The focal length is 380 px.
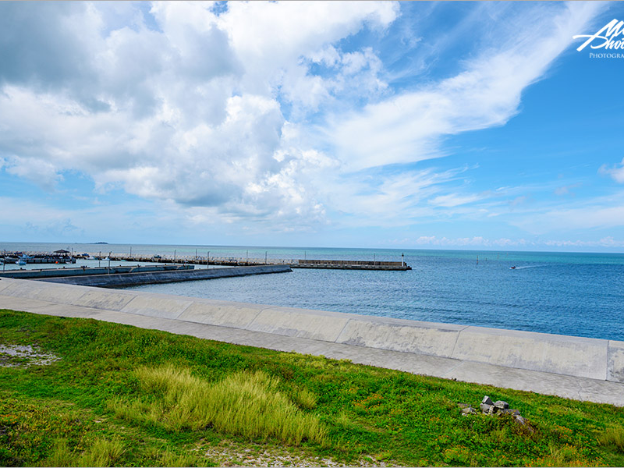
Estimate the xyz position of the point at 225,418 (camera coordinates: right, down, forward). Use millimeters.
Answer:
(-1413, 3046, 6337)

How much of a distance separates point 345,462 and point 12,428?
16.2 ft

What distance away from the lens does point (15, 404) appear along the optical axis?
6.72 metres

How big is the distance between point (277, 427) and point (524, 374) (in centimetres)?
723

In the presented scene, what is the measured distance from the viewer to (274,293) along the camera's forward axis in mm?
47725

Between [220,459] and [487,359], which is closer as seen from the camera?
[220,459]

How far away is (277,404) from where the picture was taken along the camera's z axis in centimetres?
680

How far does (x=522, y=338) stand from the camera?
11.1 meters

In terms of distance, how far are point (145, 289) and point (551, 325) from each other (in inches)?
1698

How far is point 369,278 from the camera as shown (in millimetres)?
74333

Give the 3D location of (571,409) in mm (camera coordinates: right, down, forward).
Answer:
(5053, 3436, 7313)

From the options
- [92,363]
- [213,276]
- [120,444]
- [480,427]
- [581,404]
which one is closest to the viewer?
[120,444]

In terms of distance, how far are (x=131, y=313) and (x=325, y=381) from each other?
12.5 m

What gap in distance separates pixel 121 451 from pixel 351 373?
5.34m

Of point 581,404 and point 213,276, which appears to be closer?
point 581,404

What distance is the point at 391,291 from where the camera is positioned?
51620 mm

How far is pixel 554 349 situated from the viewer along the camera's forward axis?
10587mm

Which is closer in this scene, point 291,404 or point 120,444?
point 120,444

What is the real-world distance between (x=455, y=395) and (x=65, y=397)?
25.0 ft

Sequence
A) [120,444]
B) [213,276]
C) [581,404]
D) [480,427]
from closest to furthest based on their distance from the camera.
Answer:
[120,444], [480,427], [581,404], [213,276]

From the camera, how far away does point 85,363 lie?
972 cm

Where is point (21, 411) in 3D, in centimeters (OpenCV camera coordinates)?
(-473, 290, 636)

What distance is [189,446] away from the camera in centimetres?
565
